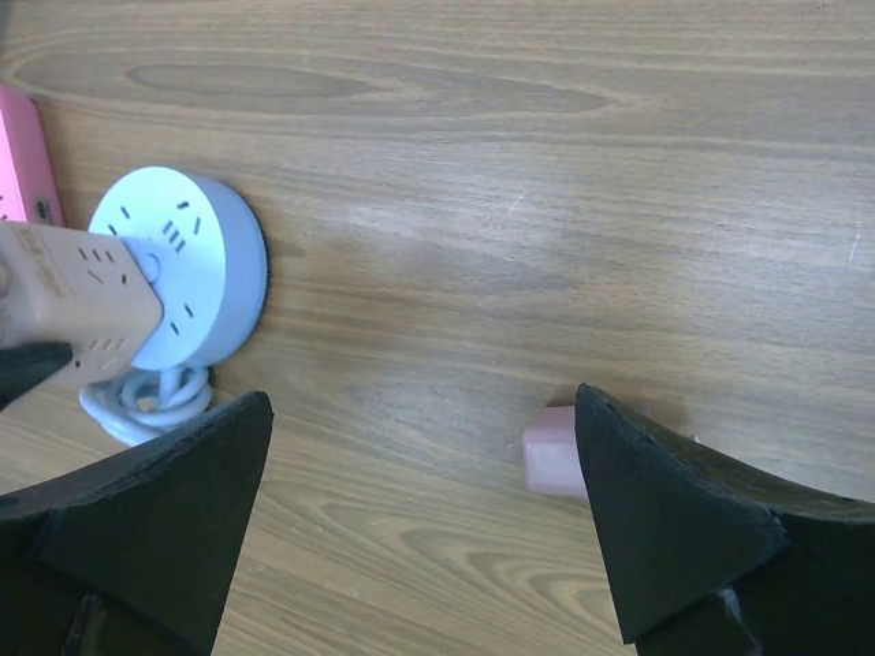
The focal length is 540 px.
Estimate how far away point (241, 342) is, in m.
0.279
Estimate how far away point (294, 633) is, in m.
0.296
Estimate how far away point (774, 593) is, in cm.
6.0
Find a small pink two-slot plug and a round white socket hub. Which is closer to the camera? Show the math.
Small pink two-slot plug: at (29, 192), depth ~ 30.4 cm
Round white socket hub: at (193, 235), depth ~ 25.4 cm
Depths: 25.4 < 30.4
Answer: round white socket hub
